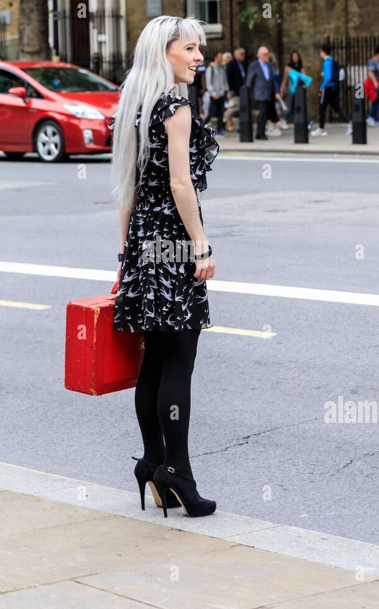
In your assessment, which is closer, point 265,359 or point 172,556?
point 172,556

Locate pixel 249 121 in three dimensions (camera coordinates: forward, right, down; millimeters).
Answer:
(24991, 1091, -3346)

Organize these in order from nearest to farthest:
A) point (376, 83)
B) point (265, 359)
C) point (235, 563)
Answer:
point (235, 563) < point (265, 359) < point (376, 83)

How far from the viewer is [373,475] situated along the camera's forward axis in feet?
19.3

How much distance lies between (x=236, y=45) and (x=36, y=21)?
5236 mm

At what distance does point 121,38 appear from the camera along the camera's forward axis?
117ft

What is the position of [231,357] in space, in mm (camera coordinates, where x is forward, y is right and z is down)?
(8119, 251, 315)

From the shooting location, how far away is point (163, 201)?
17.0 feet

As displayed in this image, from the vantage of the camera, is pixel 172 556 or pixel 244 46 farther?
pixel 244 46

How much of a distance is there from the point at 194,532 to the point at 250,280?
5.52m

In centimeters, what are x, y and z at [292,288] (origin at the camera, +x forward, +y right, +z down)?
(1010, 76, -12)

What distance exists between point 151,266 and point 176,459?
77cm

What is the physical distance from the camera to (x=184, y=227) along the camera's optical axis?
5168 millimetres

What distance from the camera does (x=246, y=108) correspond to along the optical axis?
24862 mm

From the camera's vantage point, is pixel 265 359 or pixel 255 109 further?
pixel 255 109

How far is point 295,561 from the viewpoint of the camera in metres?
4.68

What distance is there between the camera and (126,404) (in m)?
7.25

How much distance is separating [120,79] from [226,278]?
988 inches

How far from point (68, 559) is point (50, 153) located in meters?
17.4

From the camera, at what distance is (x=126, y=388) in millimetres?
5446

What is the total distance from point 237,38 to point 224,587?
95.4 ft

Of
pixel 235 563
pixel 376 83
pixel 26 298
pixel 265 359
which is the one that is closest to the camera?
pixel 235 563

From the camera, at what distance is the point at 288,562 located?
4.67m
